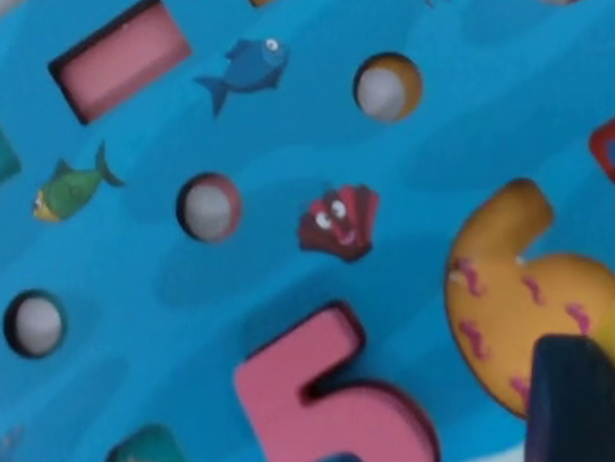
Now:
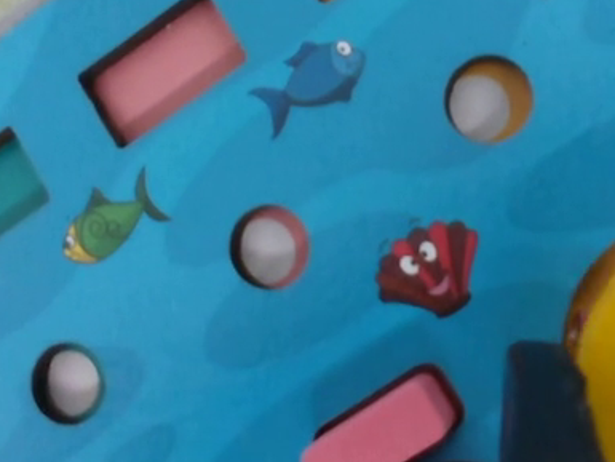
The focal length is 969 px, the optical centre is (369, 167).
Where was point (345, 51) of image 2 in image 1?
[273, 47]
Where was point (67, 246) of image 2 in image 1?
[36, 208]
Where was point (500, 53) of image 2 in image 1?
[397, 50]
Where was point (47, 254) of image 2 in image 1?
[18, 215]
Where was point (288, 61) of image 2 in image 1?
[226, 55]
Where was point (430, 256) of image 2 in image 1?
[340, 213]
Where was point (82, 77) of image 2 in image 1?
[51, 66]
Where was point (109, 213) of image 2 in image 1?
[72, 180]
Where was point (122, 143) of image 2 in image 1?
[84, 121]
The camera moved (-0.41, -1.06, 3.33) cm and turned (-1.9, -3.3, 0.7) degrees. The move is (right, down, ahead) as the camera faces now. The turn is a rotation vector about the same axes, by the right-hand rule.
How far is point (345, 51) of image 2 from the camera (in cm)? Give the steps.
Same point in image 1: (273, 47)
Lens distortion: small
Without the rotation = (273, 47) rotated by (1.9, 3.3, -0.7) degrees = (327, 16)
Disparity in y = 16 - 51 = -35 px
Pixels from centre = 16 - 167 = -151 px
Depth = (focal length * move down - pixels from centre * move ahead) / disparity = (969 * (-1.06) - (-151) * 3.33) / (-35) = (-1027.14 - (-502.83)) / (-35) = -524.31 / (-35) = 15.0 cm
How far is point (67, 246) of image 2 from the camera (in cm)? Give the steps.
Same point in image 1: (36, 208)
Lens distortion: small
Without the rotation = (36, 208) rotated by (1.9, 3.3, -0.7) degrees = (98, 179)
Disparity in y = 179 - 246 = -67 px
Pixels from centre = 179 - 167 = 12 px
Depth = (focal length * move down - pixels from centre * move ahead) / disparity = (969 * (-1.06) - 12 * 3.33) / (-67) = (-1027.14 - 39.96) / (-67) = -1067.1 / (-67) = 15.9 cm
